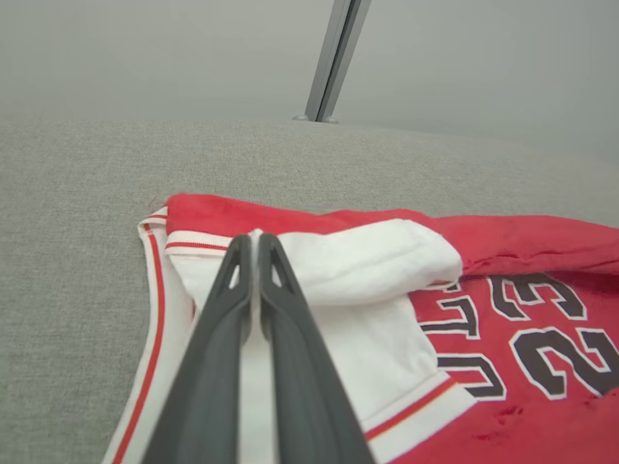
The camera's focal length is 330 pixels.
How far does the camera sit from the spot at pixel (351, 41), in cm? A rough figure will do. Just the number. 62
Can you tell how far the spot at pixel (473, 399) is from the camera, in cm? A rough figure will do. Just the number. 17
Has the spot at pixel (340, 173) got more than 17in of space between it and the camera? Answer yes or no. no
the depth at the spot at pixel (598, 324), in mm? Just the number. 236
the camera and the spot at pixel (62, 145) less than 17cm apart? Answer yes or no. no
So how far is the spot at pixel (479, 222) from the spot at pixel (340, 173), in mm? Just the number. 123
